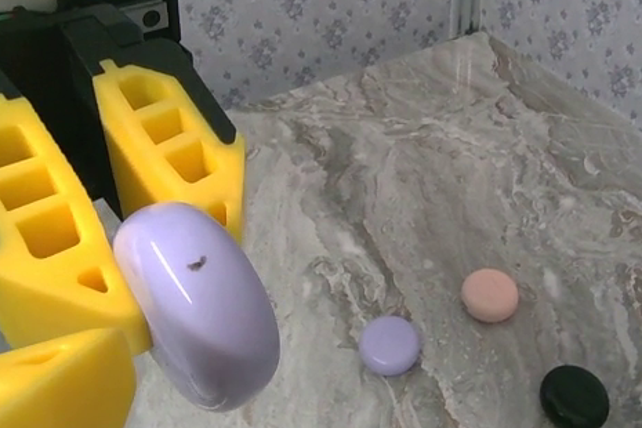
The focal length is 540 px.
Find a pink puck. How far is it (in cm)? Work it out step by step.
Position in the image: (490, 294)
Opposite edges: (461, 296), (518, 296)
Size in pixels = 518 - 461 = 57 px
Physical size ≈ 4.9 cm
Depth = focal length * physical size / size in pixels = 540 * 4.9 / 57 = 46.4 cm
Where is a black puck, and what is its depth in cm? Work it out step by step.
Position in the image: (575, 398)
Opposite edges: (552, 422), (597, 377)
Size in pixels = sqrt((597 - 552)^2 + (422 - 377)^2) = 64 px
Physical size ≈ 4.8 cm
Depth = focal length * physical size / size in pixels = 540 * 4.8 / 64 = 40.5 cm
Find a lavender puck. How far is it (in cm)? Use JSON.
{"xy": [390, 344], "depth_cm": 43.0}
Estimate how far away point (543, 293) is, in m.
0.484
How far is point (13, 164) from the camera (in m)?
0.120
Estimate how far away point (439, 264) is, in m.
0.515
